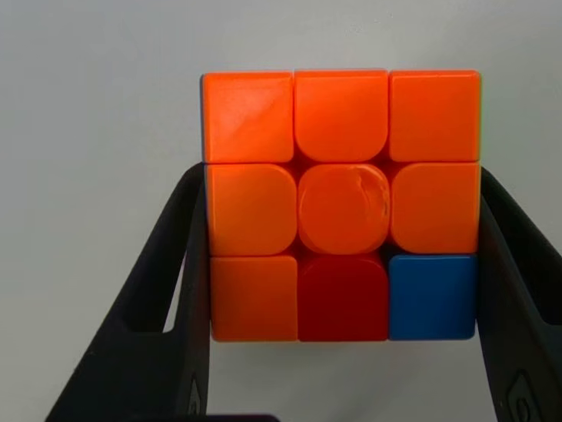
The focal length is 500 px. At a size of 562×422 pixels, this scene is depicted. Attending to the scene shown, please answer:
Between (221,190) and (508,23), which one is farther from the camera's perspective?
(508,23)

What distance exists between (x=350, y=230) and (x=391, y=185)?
0.040 ft

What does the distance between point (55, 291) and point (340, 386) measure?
0.105 metres

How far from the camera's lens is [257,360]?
0.169 meters

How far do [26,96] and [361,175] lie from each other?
0.132 metres

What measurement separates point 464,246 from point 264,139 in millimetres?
46

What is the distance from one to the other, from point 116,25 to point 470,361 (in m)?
0.159

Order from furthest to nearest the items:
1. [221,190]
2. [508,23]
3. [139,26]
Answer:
1. [139,26]
2. [508,23]
3. [221,190]

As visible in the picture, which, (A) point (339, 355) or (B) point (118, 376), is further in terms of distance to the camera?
(A) point (339, 355)

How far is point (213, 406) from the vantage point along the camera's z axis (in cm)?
17.4

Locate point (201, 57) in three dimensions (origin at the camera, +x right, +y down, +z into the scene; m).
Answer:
(-0.026, -0.050, 0.160)

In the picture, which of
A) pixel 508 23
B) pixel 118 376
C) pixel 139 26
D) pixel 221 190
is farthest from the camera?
pixel 139 26

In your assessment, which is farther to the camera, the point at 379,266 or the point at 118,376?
the point at 379,266

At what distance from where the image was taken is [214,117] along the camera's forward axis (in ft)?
0.326

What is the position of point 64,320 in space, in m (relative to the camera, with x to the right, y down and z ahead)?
(-0.077, 0.039, 0.181)

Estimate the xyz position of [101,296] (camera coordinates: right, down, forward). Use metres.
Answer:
(-0.062, 0.030, 0.177)

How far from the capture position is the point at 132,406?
2.75 inches

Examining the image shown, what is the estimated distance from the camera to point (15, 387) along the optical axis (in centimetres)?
18.8

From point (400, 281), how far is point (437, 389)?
0.248 ft

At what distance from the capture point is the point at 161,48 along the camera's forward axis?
162 mm

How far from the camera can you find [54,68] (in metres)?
0.170

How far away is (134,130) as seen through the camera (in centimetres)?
16.7

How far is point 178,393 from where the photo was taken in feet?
0.239
